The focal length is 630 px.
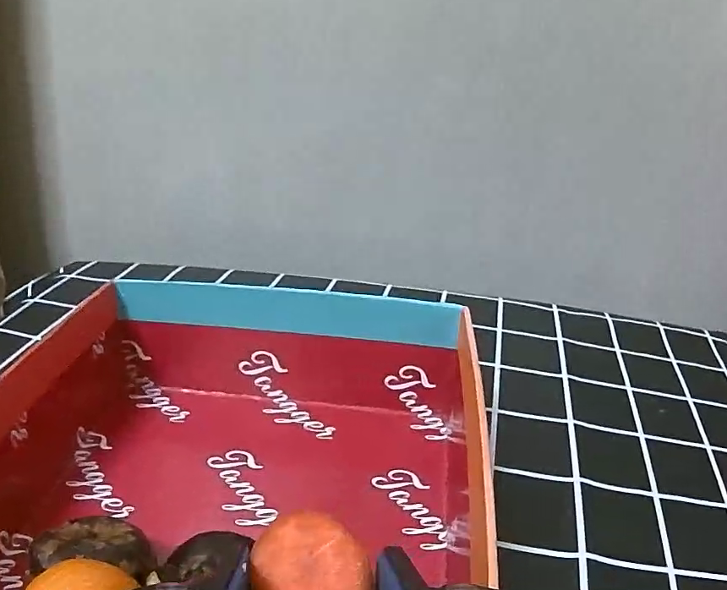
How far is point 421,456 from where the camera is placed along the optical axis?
26.2 cm

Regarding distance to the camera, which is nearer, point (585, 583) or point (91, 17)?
point (585, 583)

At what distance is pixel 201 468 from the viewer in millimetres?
246

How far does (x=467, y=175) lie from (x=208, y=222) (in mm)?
208

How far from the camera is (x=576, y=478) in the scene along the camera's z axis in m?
0.26

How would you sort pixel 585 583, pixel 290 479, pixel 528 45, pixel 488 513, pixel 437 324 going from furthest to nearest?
1. pixel 528 45
2. pixel 437 324
3. pixel 290 479
4. pixel 585 583
5. pixel 488 513

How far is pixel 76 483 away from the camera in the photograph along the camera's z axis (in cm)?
23.0

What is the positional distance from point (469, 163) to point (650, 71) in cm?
15.1

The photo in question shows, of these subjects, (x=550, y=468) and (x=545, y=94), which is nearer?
(x=550, y=468)

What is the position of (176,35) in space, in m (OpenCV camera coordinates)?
(-0.140, -0.208, 0.448)

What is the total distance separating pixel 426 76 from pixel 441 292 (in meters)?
0.15

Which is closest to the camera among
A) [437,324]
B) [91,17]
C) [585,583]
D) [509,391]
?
[585,583]

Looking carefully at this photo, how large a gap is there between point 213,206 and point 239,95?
9.4 centimetres

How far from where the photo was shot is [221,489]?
234 millimetres

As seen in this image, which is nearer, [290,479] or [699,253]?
[290,479]

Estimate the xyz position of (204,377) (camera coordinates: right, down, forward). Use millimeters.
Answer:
(-77, 39, 295)

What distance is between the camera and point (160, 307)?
28.6 cm

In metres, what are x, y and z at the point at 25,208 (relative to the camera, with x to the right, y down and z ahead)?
(-0.309, -0.092, 0.524)

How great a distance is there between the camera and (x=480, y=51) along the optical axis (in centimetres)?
41.4

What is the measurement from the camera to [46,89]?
482 mm

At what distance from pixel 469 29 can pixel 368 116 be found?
0.10m

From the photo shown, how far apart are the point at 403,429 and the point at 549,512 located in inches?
3.02

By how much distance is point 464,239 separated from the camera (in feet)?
1.52
